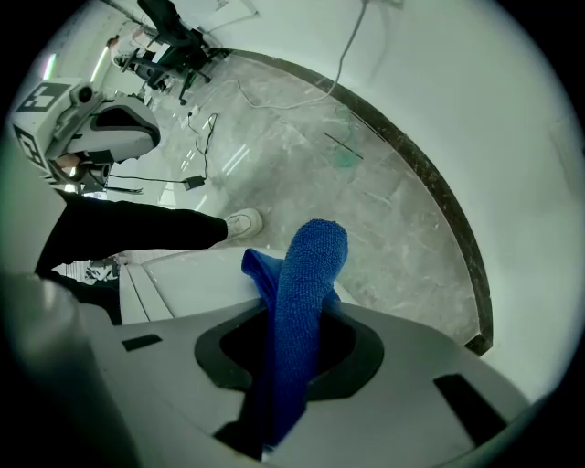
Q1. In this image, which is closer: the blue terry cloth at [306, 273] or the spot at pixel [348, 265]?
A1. The blue terry cloth at [306, 273]

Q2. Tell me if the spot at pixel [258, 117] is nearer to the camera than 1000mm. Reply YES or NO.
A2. YES

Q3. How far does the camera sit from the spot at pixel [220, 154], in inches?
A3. Roughly 24.8in

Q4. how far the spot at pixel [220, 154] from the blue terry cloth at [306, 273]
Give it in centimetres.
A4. Roughly 80.3cm

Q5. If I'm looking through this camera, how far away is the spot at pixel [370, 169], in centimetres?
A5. Roughly 37.5cm

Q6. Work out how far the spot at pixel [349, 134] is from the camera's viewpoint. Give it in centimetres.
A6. Roughly 39.1cm

